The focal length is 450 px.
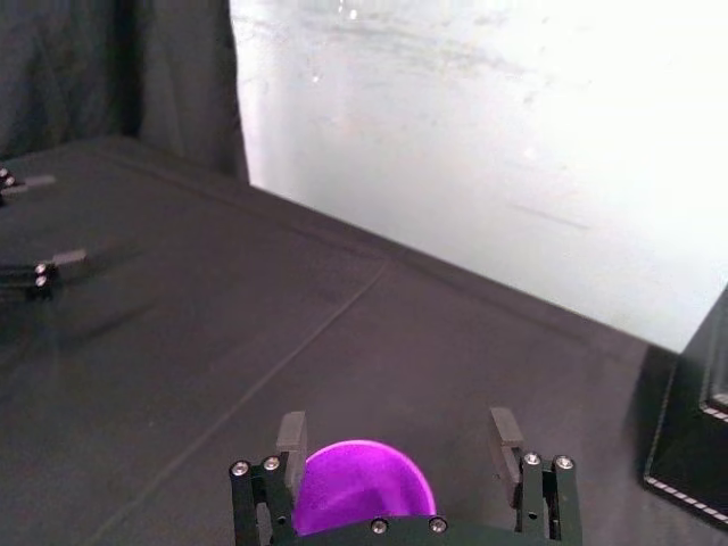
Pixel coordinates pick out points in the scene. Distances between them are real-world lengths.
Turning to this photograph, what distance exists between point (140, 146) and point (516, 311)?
635 mm

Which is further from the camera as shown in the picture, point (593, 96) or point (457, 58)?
point (457, 58)

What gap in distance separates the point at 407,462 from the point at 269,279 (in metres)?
0.29

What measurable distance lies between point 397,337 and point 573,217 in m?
0.39

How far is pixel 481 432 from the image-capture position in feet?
1.05

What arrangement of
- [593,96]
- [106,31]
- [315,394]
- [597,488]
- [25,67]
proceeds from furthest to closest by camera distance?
[106,31] > [25,67] > [593,96] > [315,394] > [597,488]

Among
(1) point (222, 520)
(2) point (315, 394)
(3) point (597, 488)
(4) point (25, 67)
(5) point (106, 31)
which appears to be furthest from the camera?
(5) point (106, 31)

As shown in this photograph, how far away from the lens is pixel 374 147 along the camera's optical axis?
79.0cm

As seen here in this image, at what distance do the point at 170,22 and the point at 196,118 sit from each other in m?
0.15

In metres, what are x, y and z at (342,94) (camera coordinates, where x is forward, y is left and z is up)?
(0.776, 0.044, 0.322)

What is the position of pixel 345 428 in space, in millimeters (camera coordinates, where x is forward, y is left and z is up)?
(320, 17, -106)

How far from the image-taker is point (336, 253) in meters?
0.49

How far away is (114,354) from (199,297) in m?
0.09

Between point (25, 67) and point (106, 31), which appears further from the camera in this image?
point (106, 31)

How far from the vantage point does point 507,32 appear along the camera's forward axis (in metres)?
0.57

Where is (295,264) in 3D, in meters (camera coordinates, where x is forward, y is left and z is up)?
(0.473, 0.077, 0.017)

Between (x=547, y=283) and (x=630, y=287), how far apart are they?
11.8 cm

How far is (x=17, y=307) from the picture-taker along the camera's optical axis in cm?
40.8

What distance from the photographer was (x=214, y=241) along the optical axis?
50.5 centimetres

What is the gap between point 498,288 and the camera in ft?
1.47

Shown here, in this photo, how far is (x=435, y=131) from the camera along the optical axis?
704 mm

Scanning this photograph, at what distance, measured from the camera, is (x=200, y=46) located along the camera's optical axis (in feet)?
2.44

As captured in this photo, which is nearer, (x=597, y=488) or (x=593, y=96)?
(x=597, y=488)
